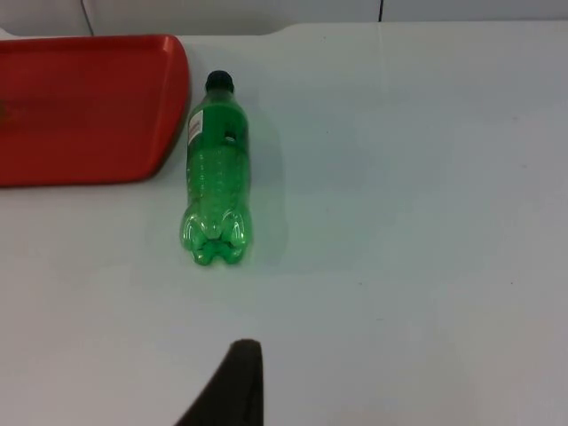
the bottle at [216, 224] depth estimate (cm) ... 45
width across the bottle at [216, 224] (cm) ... 6
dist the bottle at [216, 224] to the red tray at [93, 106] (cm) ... 27
